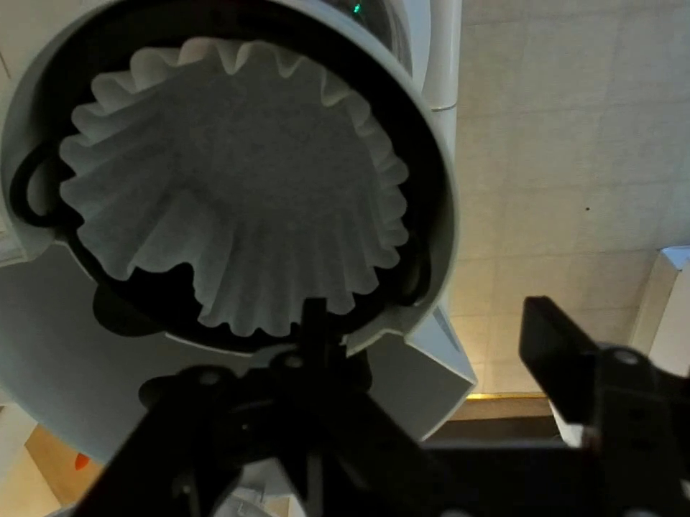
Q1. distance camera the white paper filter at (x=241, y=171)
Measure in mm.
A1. 235

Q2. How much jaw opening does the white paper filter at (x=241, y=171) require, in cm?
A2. 11.7

